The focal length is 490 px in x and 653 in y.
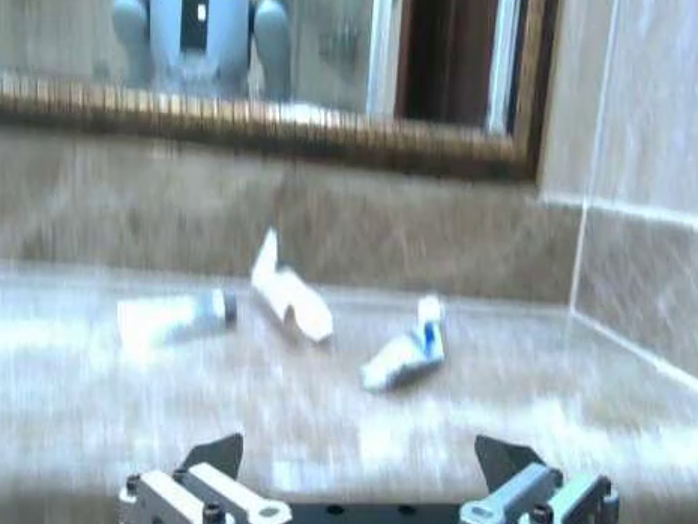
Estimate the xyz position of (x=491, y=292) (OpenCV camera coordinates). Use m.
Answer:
(0.205, 0.033, 0.714)

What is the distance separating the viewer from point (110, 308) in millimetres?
525

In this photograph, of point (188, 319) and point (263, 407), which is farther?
point (188, 319)

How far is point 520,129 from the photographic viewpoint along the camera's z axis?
0.679 m

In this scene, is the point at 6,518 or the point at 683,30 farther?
the point at 683,30

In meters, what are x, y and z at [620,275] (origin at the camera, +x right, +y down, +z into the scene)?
(0.346, 0.013, 0.634)

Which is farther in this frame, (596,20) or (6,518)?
(596,20)

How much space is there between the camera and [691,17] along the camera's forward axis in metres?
0.568

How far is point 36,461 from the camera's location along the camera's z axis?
0.913 ft

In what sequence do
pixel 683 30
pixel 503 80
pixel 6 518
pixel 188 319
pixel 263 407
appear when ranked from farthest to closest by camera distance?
pixel 503 80
pixel 683 30
pixel 188 319
pixel 263 407
pixel 6 518

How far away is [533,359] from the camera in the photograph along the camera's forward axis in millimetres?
530

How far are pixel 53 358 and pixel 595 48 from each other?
28.35 inches

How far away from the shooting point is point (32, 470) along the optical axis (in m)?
0.271

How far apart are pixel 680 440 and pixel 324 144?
1.465 ft

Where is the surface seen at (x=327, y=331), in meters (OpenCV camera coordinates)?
(-0.022, 0.053, 0.501)

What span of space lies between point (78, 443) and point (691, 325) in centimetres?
57.8

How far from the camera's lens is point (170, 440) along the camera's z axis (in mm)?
315

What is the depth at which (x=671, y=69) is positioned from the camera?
590mm

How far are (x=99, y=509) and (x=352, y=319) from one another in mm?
355

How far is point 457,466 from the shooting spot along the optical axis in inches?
12.89

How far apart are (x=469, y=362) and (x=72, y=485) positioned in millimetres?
361

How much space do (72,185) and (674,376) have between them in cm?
72.0

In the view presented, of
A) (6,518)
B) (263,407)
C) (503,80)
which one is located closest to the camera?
(6,518)
